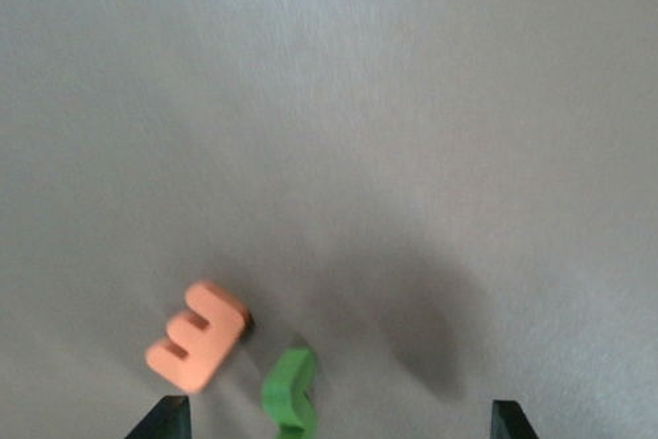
Find a green letter. Give the pixel, then the depth in centimetres. Don't guess: give unknown if it isn't shown.
Answer: (288, 415), 14.3 cm
